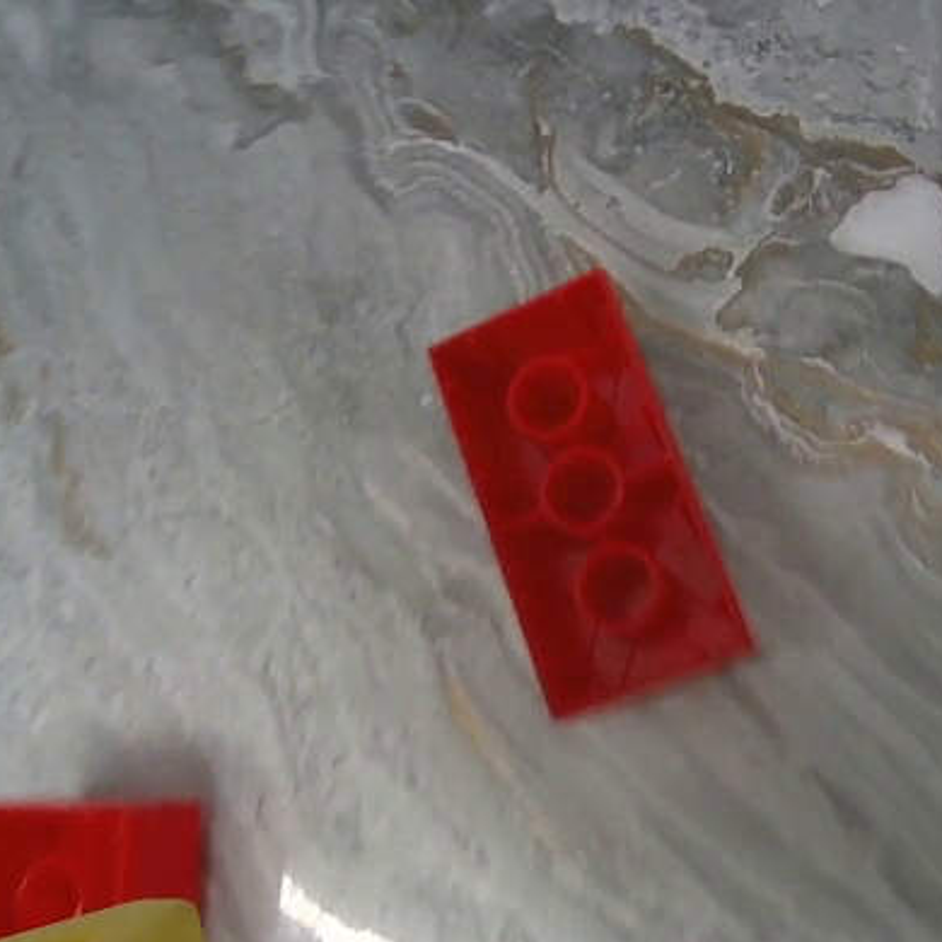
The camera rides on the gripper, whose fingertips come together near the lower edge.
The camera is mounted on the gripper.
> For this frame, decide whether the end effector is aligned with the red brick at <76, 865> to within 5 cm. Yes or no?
no
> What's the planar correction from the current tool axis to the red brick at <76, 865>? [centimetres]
It's 8.9 cm left and 3.7 cm down in the gripper's frame.
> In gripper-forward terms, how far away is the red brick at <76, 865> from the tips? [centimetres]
Around 5.1 cm forward.
